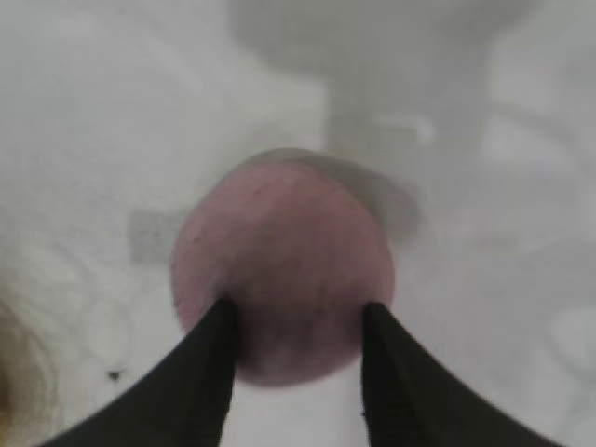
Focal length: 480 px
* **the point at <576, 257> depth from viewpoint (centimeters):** 14.0
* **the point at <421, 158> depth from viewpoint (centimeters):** 13.9
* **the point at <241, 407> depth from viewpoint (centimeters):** 17.8
